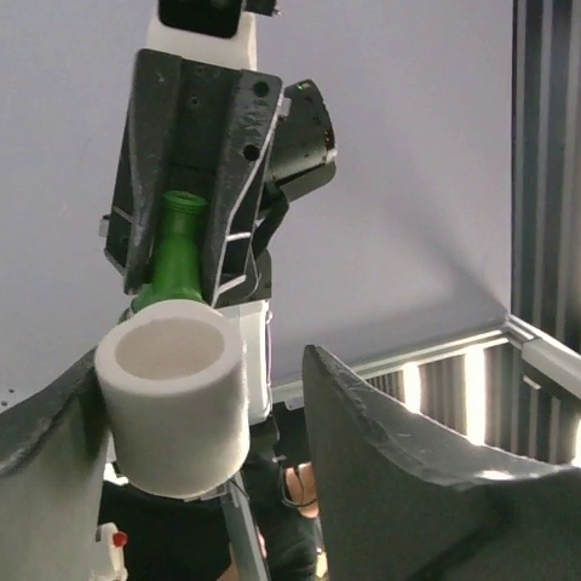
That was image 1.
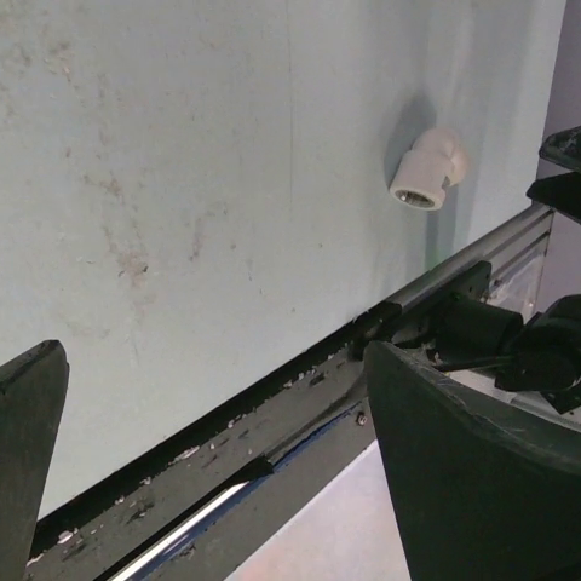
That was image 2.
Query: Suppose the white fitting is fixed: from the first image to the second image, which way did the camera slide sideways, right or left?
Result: left
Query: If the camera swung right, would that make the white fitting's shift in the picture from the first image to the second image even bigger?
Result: no
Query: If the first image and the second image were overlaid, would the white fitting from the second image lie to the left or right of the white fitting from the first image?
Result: right
